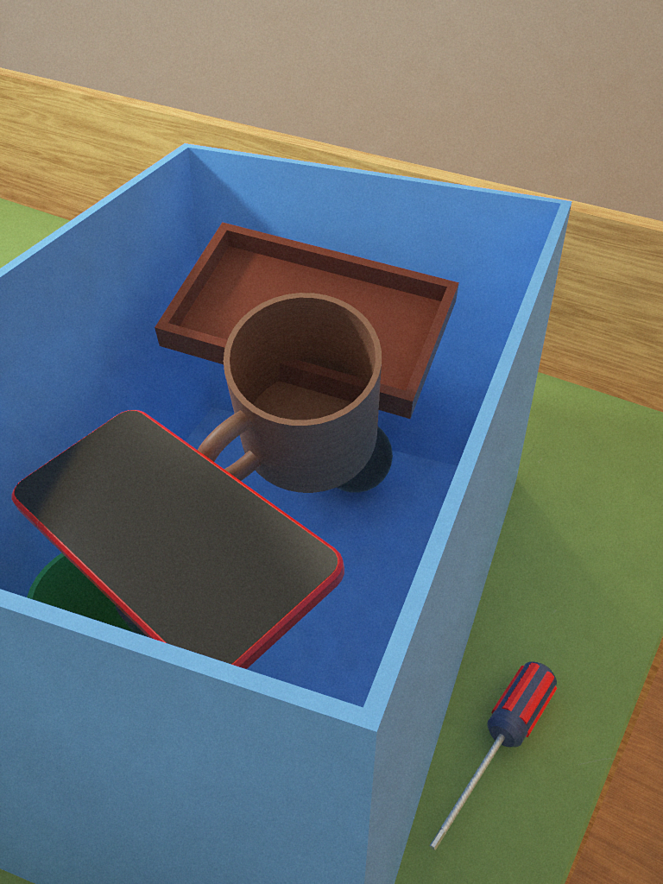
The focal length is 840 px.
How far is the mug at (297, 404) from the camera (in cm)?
45.2
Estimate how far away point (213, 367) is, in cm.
67.6
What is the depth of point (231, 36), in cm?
232.7
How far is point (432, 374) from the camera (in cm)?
60.6
